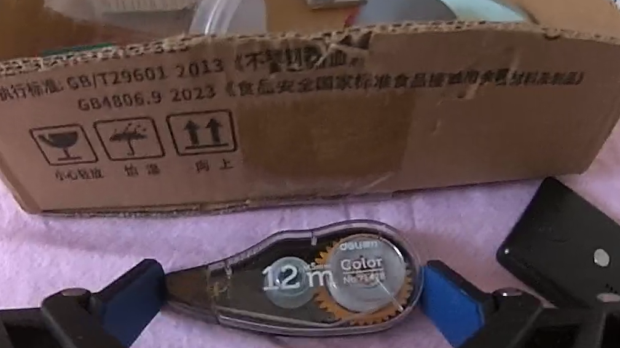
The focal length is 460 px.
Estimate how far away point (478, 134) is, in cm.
14.8
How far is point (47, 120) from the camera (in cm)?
12.6
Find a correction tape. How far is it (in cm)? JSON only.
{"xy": [317, 286], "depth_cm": 13.6}
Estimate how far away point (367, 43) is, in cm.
11.7
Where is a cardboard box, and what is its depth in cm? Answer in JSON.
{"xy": [421, 127], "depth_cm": 14.3}
